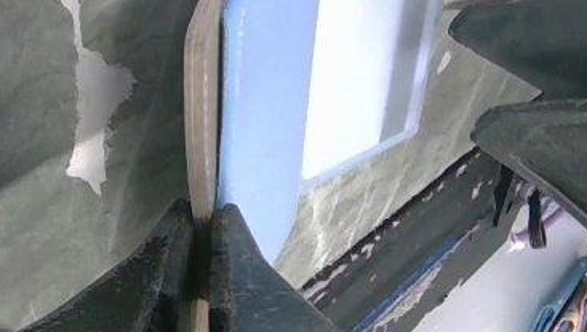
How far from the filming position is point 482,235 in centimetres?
44.6

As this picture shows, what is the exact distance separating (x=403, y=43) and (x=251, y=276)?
15.2cm

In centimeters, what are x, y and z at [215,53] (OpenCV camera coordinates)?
(-1.7, -2.4, 14.4)

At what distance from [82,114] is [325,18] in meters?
0.08

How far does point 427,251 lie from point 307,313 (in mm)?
308

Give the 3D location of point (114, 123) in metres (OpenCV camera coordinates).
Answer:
(-0.043, -0.010, 0.163)

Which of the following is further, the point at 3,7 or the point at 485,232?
the point at 485,232

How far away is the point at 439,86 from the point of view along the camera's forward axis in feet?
0.99

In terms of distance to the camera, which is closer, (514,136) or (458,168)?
(514,136)

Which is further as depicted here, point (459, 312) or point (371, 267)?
point (459, 312)

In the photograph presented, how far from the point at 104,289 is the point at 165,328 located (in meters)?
0.01

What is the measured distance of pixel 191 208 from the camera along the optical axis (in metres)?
0.14

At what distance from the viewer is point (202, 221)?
0.14m

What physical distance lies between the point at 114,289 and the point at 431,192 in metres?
0.28

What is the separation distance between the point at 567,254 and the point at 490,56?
56.2 cm

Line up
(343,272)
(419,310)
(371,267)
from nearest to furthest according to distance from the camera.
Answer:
(343,272) < (371,267) < (419,310)

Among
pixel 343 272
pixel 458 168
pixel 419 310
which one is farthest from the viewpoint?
pixel 419 310

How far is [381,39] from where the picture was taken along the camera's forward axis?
224 mm

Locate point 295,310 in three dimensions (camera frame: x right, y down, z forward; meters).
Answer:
(0.000, 0.018, 0.089)

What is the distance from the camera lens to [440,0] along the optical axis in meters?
0.24

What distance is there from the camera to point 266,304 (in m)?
0.09

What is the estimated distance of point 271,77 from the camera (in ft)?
0.56

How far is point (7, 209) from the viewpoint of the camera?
0.15 meters
